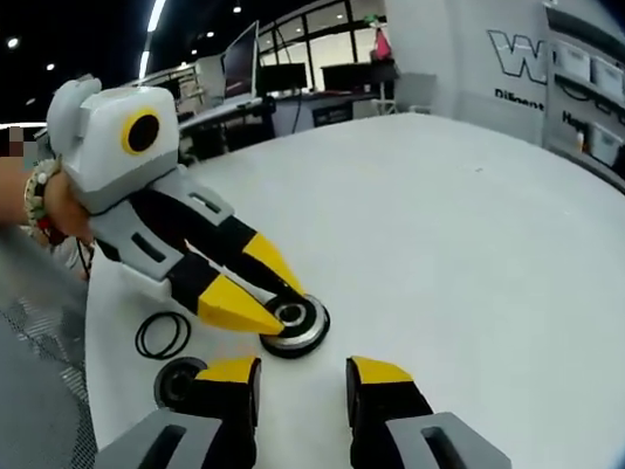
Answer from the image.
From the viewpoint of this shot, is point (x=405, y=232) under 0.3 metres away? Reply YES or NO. YES
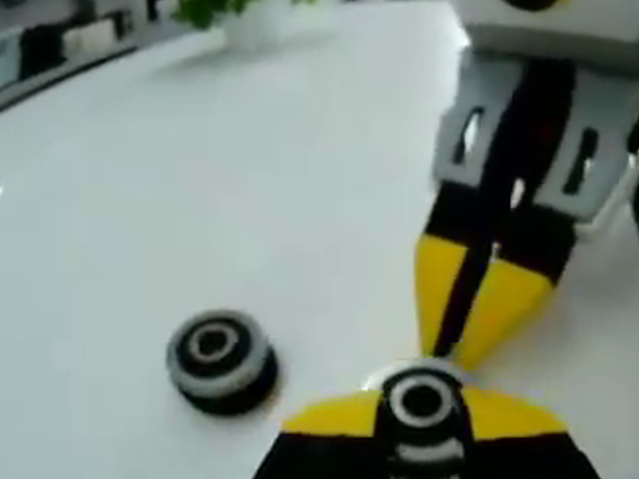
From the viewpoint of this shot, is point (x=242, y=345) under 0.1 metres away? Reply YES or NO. NO
